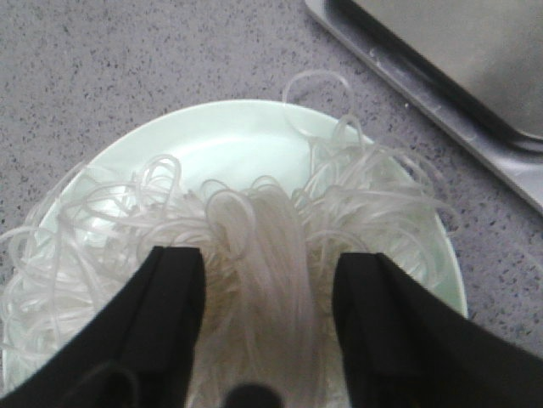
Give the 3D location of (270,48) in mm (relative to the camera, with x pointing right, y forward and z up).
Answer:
(-1, 231, 75)

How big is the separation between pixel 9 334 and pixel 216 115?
0.128 m

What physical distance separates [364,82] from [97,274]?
0.152 meters

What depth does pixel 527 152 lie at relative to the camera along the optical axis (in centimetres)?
15.7

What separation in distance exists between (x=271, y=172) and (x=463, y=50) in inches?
3.71

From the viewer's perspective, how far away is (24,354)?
168 mm

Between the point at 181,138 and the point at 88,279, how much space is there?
7.6 cm

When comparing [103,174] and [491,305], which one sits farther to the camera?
[103,174]

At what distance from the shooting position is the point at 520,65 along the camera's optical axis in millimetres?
161

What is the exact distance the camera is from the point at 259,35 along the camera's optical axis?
23.6 cm

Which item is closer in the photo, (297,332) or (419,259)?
(297,332)

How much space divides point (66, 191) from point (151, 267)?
11.2cm

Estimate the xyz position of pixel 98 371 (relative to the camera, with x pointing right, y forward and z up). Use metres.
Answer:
(-0.029, 0.069, -0.031)

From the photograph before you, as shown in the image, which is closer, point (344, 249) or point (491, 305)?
point (344, 249)

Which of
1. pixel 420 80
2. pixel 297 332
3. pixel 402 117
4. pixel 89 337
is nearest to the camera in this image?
pixel 89 337

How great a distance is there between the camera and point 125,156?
7.94 inches

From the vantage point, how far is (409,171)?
0.615 feet

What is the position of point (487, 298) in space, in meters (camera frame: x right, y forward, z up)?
(0.084, 0.164, -0.044)

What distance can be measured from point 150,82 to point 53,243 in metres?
0.103

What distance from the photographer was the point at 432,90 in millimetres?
175

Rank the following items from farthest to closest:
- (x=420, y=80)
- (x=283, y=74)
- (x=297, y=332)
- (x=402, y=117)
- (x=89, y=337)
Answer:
(x=283, y=74) > (x=402, y=117) > (x=420, y=80) > (x=297, y=332) > (x=89, y=337)

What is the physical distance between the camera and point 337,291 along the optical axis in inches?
4.41

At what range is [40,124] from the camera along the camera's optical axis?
0.239m
